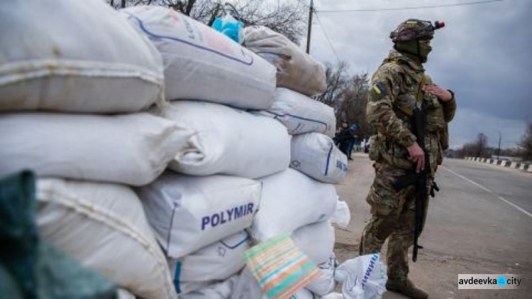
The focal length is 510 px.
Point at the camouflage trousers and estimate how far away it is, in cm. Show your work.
Location: (390, 219)
Opposite edges: (389, 164), (394, 279)
Apparent size = √((394 - 389)² + (279 - 164)²) = 115 px
True size ≈ 70.2 cm
Depth = focal length × true size / apparent size = 510 × 70.2 / 115 = 311.3 cm
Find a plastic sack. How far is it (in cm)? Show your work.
Location: (203, 61)
Opposite edges: (121, 10), (272, 101)
Apparent size = √((272 - 121)² + (101 - 10)²) = 176 px
True size ≈ 68.2 cm
Depth = focal length × true size / apparent size = 510 × 68.2 / 176 = 197.6 cm
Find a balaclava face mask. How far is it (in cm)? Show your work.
Location: (414, 49)
Opposite edges: (395, 43), (429, 52)
Apparent size = √((429 - 395)² + (52 - 43)²) = 35 px
True size ≈ 21.7 cm
Depth = focal length × true size / apparent size = 510 × 21.7 / 35 = 316.2 cm
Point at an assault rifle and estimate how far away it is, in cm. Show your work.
Location: (418, 179)
Opposite edges: (415, 260), (422, 105)
Apparent size = √((422 - 415)² + (260 - 105)²) = 155 px
True size ≈ 92.5 cm
Depth = focal length × true size / apparent size = 510 × 92.5 / 155 = 304.4 cm
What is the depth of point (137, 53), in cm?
166.2
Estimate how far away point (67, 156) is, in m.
1.521
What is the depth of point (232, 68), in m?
2.094
